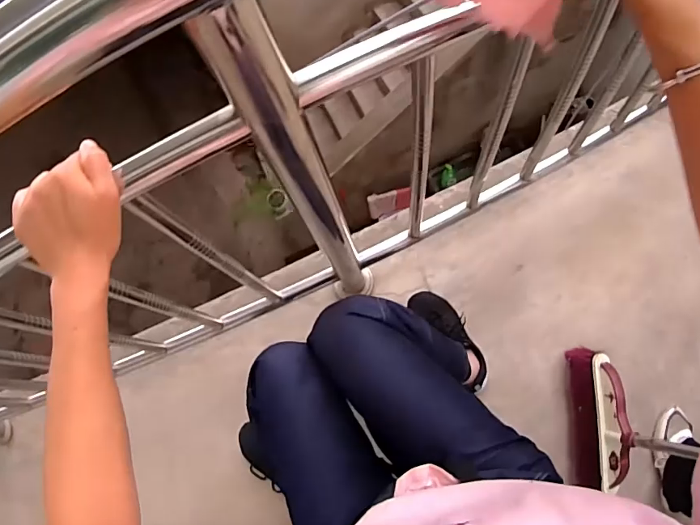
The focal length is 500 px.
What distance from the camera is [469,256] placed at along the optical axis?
107.7 centimetres

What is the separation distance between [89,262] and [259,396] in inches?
14.84

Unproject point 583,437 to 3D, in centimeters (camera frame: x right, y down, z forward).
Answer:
(48.6, 35.7, 89.5)

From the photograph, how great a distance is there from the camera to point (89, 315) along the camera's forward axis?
0.32 m

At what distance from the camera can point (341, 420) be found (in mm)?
634

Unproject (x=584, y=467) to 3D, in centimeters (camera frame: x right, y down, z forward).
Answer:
(49.0, 41.5, 87.5)

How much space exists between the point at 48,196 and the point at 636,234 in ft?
3.83

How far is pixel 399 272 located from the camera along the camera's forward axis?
108.5 cm

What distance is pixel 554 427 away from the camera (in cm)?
96.5

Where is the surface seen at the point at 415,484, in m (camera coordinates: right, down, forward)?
(0.081, 0.247, 0.520)

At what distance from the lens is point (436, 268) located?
1084 mm

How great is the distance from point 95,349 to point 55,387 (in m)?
0.04

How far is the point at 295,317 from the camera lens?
1.05 m

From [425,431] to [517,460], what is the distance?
0.420 feet

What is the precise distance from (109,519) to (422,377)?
0.41 m

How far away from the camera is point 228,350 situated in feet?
3.45

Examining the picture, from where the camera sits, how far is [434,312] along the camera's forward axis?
38.99 inches
